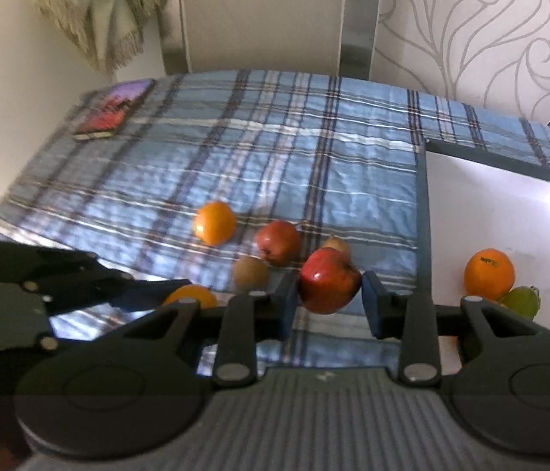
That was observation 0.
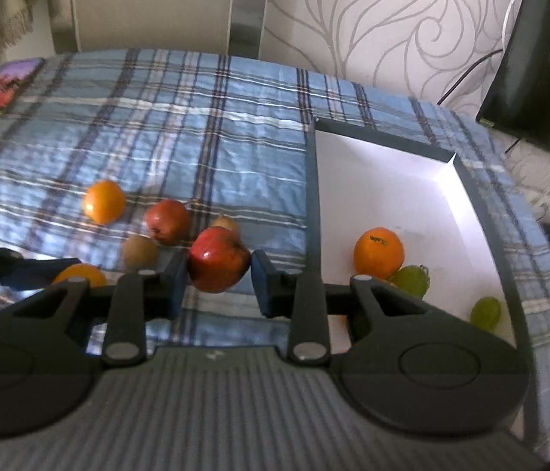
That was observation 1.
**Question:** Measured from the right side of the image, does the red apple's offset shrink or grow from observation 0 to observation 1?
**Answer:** Grow

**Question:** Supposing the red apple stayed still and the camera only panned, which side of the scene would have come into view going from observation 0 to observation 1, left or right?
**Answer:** Right

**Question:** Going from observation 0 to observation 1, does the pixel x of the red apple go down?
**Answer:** Yes

